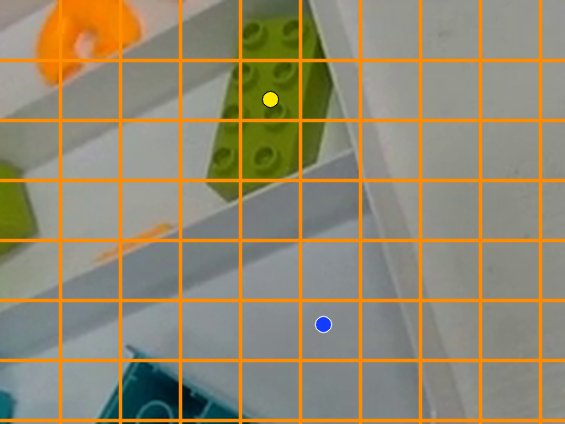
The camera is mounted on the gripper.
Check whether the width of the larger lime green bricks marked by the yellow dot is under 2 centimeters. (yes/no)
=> No.
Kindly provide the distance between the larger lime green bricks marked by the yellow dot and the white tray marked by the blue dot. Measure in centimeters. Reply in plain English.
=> Somewhere around 8.0 centimeters.
